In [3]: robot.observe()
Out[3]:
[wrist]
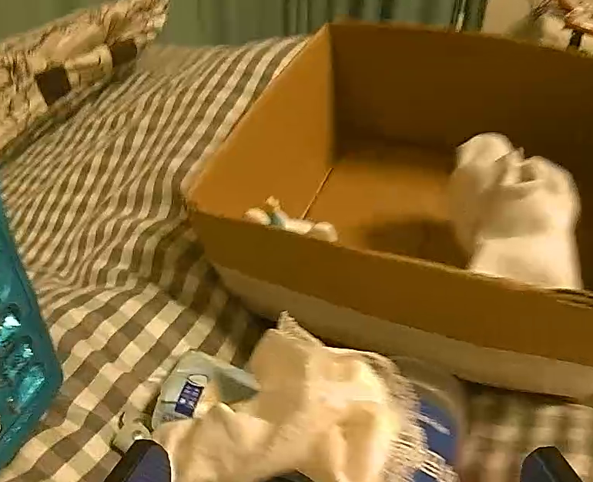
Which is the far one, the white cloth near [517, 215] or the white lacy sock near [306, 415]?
white cloth
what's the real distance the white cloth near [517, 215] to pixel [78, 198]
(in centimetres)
34.4
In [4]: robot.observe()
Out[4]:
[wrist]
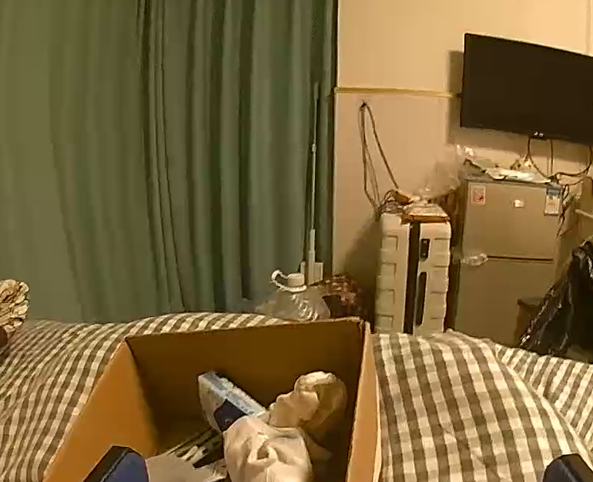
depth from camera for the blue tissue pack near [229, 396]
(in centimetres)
36.7
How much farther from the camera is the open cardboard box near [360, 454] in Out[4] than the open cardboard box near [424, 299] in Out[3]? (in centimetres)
7.2
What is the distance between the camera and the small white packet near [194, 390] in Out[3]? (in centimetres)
19.0
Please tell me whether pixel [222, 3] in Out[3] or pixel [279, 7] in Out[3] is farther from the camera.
pixel [279, 7] in Out[3]
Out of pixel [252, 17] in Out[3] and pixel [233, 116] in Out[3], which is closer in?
pixel [233, 116] in Out[3]
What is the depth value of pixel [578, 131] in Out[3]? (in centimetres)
27.9
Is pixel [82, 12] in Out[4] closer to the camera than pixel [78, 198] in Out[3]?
No
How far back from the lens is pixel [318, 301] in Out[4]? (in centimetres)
175.2
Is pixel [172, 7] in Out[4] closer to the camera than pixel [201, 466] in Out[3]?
No
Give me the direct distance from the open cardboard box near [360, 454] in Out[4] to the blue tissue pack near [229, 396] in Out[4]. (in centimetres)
14.3
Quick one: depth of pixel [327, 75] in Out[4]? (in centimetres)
210.8
